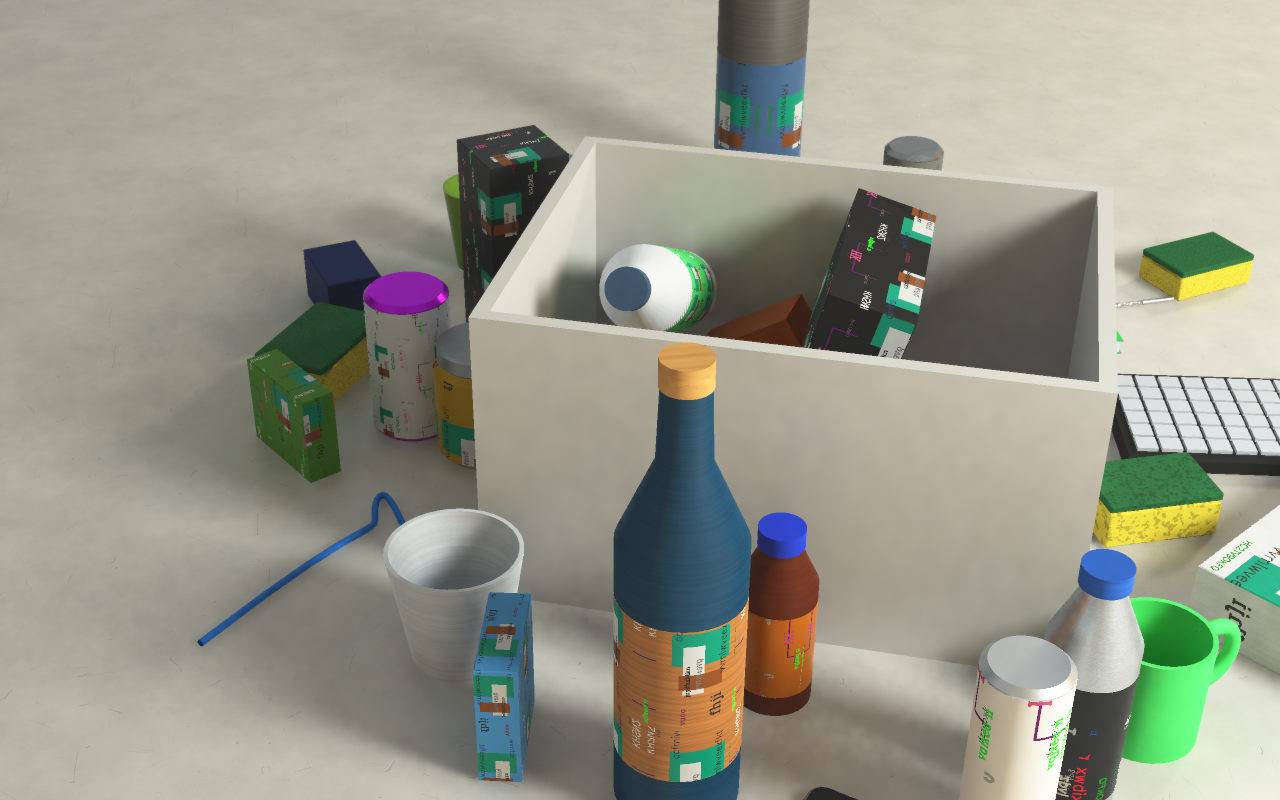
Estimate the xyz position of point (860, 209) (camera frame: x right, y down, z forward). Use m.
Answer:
(0.160, -0.139, 1.246)

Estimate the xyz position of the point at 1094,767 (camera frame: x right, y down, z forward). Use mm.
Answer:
(263, 213, 991)

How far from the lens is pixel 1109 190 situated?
4.115 feet

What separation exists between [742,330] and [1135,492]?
31.4cm

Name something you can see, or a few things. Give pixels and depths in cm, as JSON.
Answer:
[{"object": "box", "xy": [504, 687], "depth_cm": 100.1}, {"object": "block", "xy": [339, 274], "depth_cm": 150.4}]

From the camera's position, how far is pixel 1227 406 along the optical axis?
1.386m

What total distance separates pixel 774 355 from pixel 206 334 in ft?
2.144

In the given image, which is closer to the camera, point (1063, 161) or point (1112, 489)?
point (1112, 489)

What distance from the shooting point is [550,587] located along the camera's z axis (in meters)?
1.182

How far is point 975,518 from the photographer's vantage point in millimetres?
1076

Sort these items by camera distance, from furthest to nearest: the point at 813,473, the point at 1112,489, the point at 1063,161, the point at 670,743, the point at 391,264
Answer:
the point at 1063,161 > the point at 391,264 > the point at 1112,489 > the point at 813,473 > the point at 670,743

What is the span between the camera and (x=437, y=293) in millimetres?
1317

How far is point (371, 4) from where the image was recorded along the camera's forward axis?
2264 millimetres

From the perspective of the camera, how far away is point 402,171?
5.931 feet

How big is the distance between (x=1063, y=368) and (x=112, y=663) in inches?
28.91

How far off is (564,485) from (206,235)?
692mm

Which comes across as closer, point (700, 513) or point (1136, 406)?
point (700, 513)

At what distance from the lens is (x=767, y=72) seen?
1652mm
